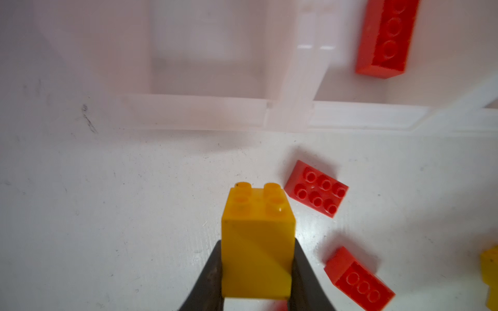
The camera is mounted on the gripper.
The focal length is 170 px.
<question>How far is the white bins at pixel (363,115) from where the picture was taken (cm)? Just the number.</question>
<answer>12.6</answer>
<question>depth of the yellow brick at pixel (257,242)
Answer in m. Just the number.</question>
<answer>0.072</answer>
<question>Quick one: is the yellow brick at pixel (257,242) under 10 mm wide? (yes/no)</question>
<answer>no</answer>
